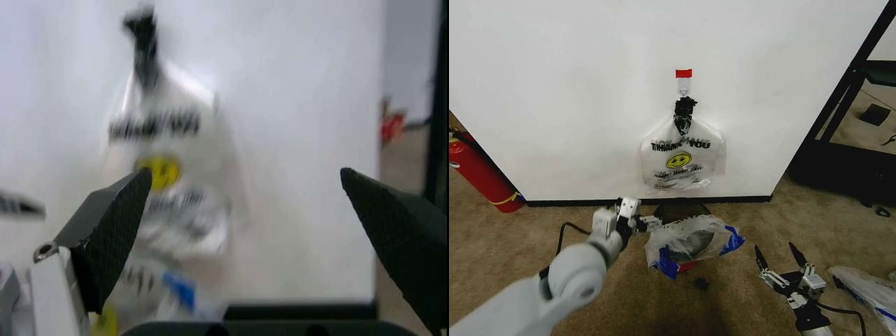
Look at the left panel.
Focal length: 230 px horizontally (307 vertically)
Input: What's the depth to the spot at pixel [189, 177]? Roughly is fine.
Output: The camera sees the spot at pixel [189, 177] at a depth of 55 centimetres.
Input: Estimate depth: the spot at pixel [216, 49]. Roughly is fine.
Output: The spot at pixel [216, 49] lies at roughly 52 centimetres from the camera.
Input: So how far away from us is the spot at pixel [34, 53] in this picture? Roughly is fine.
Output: The estimated depth of the spot at pixel [34, 53] from the camera is 59 centimetres.
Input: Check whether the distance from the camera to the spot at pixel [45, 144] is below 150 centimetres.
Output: yes
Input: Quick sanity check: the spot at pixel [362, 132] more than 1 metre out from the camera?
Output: no
